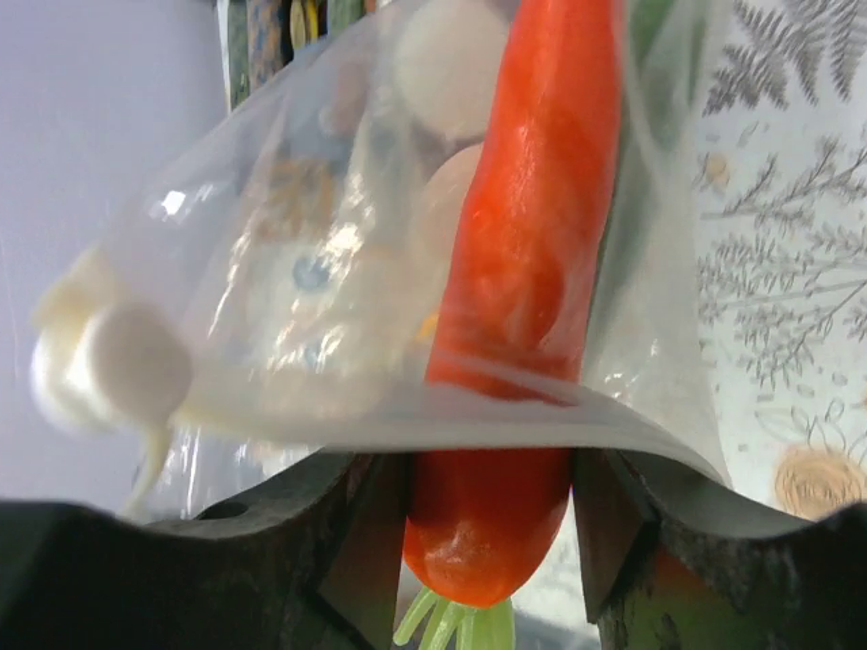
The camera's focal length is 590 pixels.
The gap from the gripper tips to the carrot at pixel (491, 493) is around 3 centimeters.
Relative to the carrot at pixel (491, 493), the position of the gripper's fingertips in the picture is higher.
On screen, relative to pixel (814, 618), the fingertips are higher.
